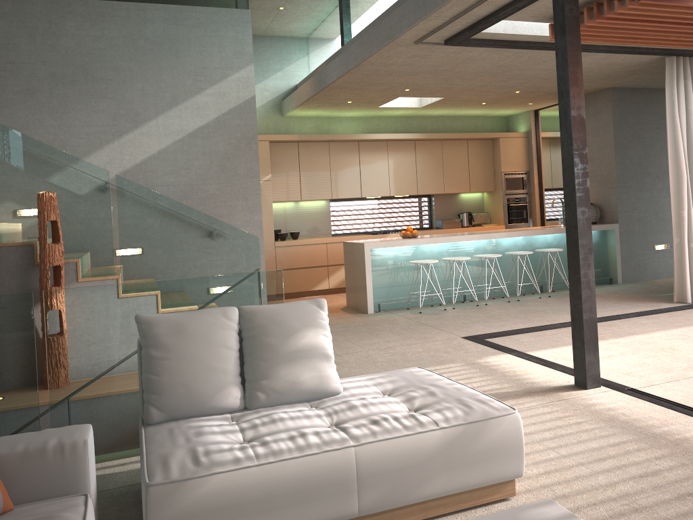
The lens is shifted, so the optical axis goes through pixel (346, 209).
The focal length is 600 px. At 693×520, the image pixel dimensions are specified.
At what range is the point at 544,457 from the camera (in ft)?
10.0

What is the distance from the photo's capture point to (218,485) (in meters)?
2.17

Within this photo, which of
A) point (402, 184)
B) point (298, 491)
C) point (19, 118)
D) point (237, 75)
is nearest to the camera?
point (298, 491)

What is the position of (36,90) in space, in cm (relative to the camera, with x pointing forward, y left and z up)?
(635, 329, 127)

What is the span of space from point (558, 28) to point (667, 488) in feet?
9.60

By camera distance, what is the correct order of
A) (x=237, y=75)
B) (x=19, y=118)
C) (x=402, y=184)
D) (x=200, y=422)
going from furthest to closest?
(x=402, y=184) → (x=237, y=75) → (x=19, y=118) → (x=200, y=422)

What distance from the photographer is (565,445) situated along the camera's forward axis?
10.5 ft

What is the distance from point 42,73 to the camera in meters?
6.37

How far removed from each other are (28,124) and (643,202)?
8.43 meters

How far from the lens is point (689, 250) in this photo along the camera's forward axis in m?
7.10

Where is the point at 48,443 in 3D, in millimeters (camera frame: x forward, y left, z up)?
(2053, 1023, -803)

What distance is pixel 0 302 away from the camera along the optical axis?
3164 millimetres

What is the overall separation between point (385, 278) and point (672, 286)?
13.5 ft

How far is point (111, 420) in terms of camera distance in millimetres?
3335

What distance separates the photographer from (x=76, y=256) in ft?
17.2

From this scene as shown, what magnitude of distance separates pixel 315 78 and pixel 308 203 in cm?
259

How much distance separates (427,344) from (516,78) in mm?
4048

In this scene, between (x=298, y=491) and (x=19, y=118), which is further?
(x=19, y=118)

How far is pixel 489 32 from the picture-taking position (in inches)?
226

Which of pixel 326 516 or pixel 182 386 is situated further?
pixel 182 386

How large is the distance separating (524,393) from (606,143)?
6.17m

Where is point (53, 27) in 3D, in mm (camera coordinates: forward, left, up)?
(6416, 3140, 1955)
